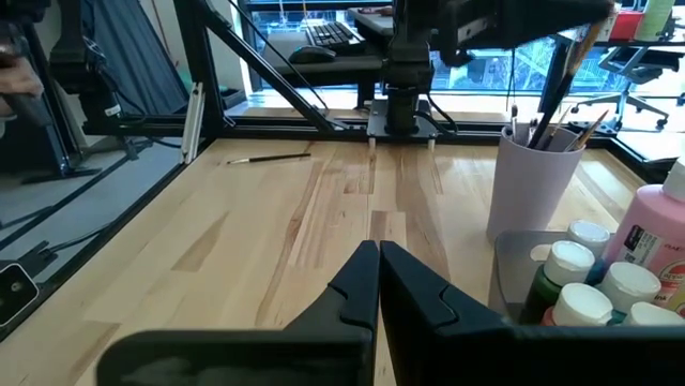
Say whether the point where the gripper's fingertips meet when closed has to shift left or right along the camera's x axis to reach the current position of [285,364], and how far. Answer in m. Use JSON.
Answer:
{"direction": "left", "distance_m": 0.017}

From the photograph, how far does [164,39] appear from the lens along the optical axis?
2.964 metres

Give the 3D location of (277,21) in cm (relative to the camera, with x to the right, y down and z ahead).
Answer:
(-68.6, -163.2, 331.1)

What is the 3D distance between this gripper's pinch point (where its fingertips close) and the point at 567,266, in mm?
185

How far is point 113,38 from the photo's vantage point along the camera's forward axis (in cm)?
232.7

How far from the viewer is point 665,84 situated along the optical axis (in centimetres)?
305.4

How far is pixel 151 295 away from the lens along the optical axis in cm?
34.7

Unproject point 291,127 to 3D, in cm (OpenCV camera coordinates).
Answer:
(-11.3, -12.9, 68.1)

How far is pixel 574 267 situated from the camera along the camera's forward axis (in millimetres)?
229

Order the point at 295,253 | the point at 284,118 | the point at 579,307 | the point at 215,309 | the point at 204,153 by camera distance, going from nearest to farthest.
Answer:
the point at 579,307 < the point at 215,309 < the point at 295,253 < the point at 204,153 < the point at 284,118

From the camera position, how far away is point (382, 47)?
95.8 cm

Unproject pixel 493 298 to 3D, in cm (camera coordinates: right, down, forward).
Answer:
(12.3, 9.0, 29.4)

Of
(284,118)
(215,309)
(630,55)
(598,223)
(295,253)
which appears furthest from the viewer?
(630,55)

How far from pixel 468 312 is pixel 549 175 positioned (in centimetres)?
31.7

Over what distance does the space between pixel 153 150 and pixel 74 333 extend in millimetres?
2594

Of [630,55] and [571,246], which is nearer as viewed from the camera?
[571,246]

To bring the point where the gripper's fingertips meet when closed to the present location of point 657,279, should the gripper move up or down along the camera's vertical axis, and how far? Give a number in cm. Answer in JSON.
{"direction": "down", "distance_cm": 3.6}

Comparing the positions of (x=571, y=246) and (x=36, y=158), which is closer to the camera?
(x=571, y=246)

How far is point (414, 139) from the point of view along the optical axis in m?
0.625

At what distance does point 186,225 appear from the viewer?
0.444 metres

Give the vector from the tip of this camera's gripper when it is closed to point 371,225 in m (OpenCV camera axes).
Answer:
(0.018, 0.023, 0.329)

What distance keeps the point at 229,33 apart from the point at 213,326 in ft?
1.545

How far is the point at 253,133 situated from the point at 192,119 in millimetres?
111

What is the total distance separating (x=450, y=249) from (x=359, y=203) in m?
0.140

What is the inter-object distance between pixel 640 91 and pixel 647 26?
1.698 meters

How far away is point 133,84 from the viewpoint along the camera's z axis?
8.170 feet
